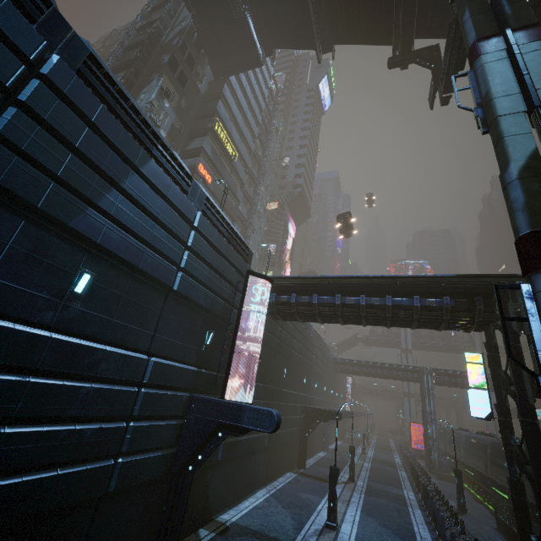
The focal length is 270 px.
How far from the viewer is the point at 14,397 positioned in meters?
5.53

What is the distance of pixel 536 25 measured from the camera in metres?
9.89

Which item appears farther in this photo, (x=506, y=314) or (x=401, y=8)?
(x=401, y=8)

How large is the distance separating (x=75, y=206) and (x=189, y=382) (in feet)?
24.0

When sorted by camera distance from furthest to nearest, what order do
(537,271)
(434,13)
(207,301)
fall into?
1. (434,13)
2. (207,301)
3. (537,271)

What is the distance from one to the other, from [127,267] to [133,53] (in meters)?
33.6

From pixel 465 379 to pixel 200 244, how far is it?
134 ft

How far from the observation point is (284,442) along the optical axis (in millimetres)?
21344

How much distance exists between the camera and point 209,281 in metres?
11.9

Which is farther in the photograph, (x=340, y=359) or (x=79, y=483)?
(x=340, y=359)

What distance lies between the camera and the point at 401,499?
1970 cm

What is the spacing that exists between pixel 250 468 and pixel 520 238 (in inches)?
670

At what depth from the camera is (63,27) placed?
691 centimetres

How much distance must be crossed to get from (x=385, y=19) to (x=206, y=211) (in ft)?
72.3

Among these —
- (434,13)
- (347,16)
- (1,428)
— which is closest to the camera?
(1,428)

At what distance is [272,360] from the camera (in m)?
19.3

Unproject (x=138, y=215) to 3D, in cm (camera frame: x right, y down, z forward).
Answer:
(-412, -170, 843)

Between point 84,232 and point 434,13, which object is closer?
point 84,232

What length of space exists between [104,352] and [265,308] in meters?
11.0

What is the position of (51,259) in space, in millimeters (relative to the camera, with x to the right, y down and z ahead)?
(-5163, -249, 6367)

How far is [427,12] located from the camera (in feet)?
64.4

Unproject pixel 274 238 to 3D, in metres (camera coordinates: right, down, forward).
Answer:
(0.76, -6.31, 53.84)

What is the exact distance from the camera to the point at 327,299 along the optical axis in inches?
624
